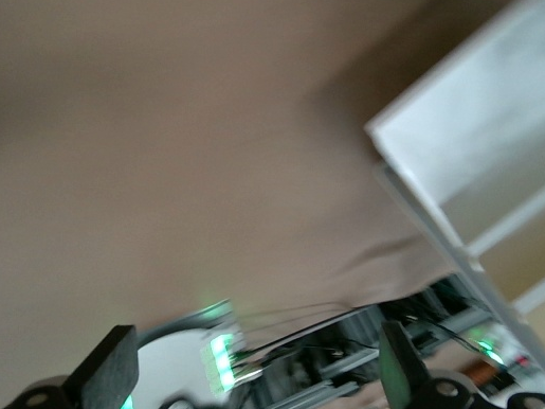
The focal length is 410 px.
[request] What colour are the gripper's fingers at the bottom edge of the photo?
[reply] The gripper's fingers are black or dark grey.
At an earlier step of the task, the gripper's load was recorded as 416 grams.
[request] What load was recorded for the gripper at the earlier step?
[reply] The recorded load was 416 grams.
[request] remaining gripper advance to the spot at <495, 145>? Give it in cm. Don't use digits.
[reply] twenty-seven centimetres
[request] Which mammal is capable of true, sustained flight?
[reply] The bat.
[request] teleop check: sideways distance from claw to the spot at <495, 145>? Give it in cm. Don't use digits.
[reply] right by twenty-three centimetres
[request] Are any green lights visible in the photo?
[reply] Yes, there are.
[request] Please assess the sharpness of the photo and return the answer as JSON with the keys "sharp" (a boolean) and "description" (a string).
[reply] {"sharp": false, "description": "The photo is blurry."}
